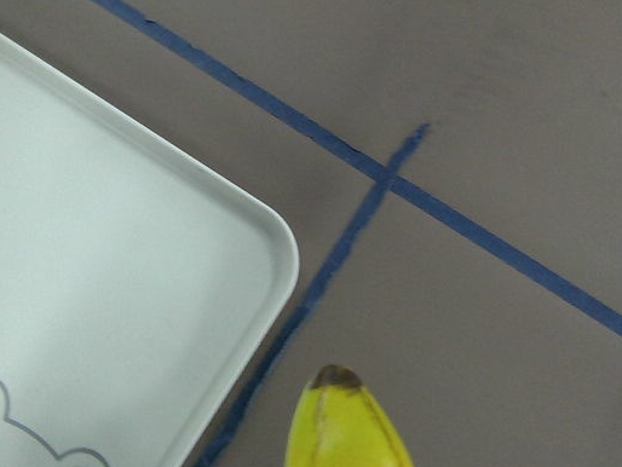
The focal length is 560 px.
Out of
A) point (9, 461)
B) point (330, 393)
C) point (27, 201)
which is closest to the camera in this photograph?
point (330, 393)

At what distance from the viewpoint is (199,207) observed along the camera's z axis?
1.017ft

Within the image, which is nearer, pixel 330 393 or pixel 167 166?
pixel 330 393

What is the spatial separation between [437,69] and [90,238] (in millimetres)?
217

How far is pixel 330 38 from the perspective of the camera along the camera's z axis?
0.329 m

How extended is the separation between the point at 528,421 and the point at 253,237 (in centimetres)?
17.4

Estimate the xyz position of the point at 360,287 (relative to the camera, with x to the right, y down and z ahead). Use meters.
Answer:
(0.027, 0.029, 0.304)

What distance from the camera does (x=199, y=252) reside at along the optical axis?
1.002 feet

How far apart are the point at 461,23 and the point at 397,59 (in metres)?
0.044

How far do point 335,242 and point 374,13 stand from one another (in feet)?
0.451

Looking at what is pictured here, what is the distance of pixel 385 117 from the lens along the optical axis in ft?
1.052

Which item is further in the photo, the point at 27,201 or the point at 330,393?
the point at 27,201

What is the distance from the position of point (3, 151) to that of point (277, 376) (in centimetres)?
19.9

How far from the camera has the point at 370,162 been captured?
1.038 ft

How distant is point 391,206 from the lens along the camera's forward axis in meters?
0.312

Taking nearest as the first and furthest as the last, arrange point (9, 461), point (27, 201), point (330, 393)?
1. point (330, 393)
2. point (9, 461)
3. point (27, 201)

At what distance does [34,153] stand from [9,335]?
4.00 inches

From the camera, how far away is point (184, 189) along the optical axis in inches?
12.27

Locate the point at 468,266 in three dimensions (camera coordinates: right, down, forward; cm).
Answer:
(8.6, 1.8, 30.6)

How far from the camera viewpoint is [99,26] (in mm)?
331

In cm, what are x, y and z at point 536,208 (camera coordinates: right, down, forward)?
(12.4, -1.4, 31.1)

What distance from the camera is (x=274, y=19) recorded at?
1.087ft

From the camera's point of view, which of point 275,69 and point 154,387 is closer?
point 154,387
